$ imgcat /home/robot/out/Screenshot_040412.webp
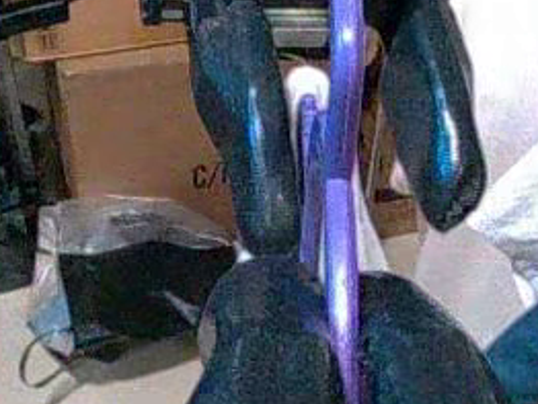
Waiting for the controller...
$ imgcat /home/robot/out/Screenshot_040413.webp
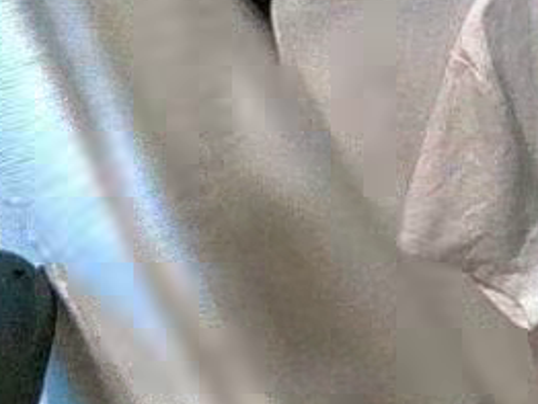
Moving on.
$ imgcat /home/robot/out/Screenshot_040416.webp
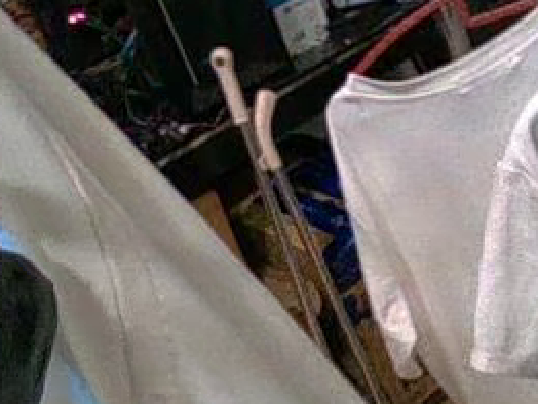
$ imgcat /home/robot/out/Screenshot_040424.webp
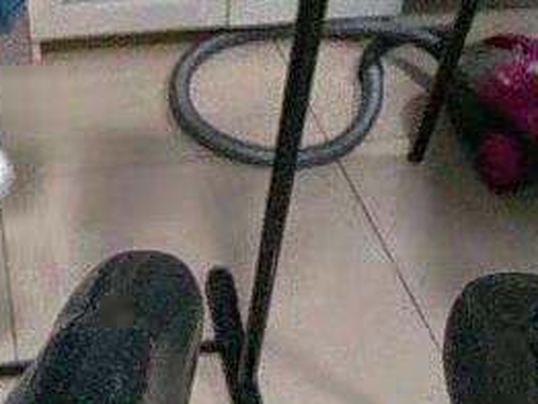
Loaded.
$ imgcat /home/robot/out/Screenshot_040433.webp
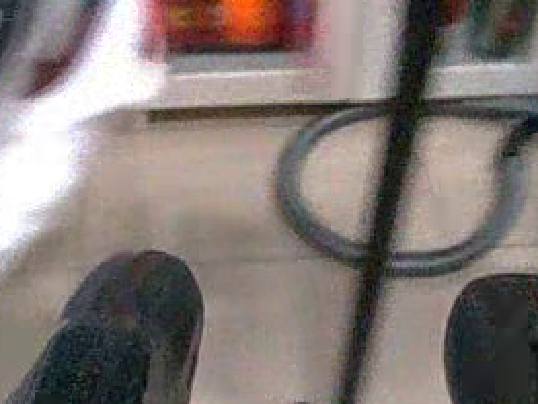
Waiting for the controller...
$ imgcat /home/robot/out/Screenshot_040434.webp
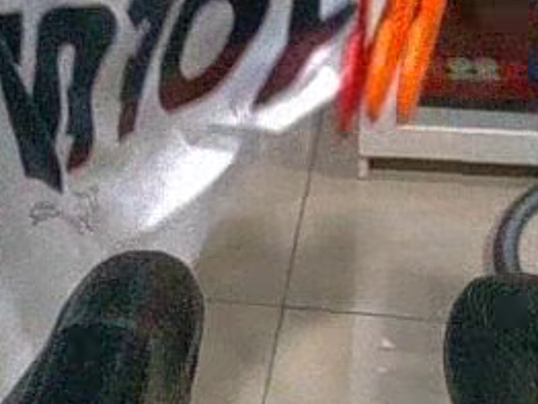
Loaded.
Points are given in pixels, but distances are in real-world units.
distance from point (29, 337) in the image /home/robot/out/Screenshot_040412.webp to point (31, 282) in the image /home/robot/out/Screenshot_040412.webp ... 113 millimeters.
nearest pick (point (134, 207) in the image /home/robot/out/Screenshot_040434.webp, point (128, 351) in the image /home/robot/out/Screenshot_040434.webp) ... Point (128, 351) in the image /home/robot/out/Screenshot_040434.webp.
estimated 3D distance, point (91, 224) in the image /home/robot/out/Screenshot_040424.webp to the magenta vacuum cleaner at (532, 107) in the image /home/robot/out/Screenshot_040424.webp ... 649 millimeters.
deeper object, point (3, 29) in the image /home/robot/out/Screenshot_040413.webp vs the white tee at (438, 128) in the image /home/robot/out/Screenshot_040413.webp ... The white tee at (438, 128) in the image /home/robot/out/Screenshot_040413.webp.
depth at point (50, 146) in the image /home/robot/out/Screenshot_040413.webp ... 97 millimeters.
